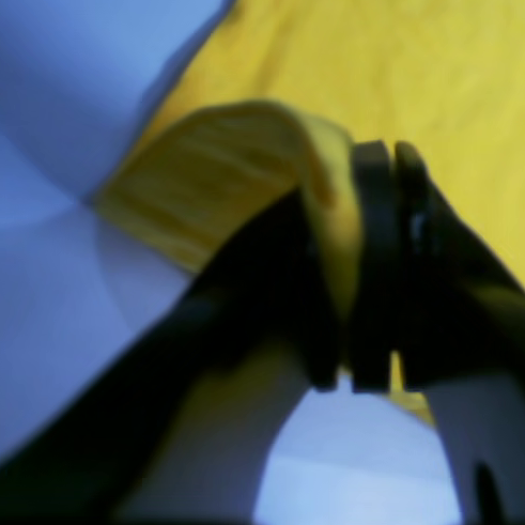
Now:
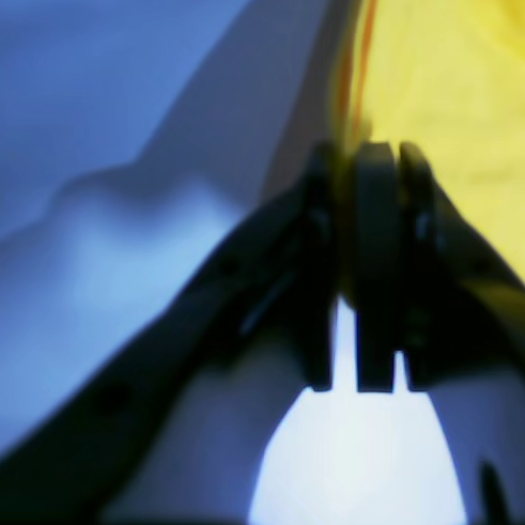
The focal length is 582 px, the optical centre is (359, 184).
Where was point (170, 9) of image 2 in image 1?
[40, 183]
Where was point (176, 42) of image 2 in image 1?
[45, 204]
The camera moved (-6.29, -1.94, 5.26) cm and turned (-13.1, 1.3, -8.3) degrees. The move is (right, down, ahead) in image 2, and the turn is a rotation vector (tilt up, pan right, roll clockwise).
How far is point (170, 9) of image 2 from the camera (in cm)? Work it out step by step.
Same point in image 1: (40, 183)
Lens distortion: small
With the camera's turn undone = (40, 183) rotated by (13.1, -1.3, 8.3) degrees = (24, -3)
Shift in x = 24 - 170 = -146 px
Pixels from centre = 24 - 359 = -335 px
Depth = (focal length * move right - pixels from centre * move ahead) / shift = (582 * (-6.29) - (-335) * 5.26) / (-146) = (-3660.78 - (-1762.1)) / (-146) = -1898.68 / (-146) = 13.0 cm
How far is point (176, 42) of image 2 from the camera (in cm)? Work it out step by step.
Same point in image 1: (45, 204)
Lens distortion: small
With the camera's turn undone = (45, 204) rotated by (13.1, -1.3, 8.3) degrees = (29, 20)
Shift in x = 29 - 176 = -147 px
Pixels from centre = 29 - 359 = -330 px
Depth = (focal length * move right - pixels from centre * move ahead) / shift = (582 * (-6.29) - (-330) * 5.26) / (-147) = (-3660.78 - (-1735.8)) / (-147) = -1924.98 / (-147) = 13.1 cm
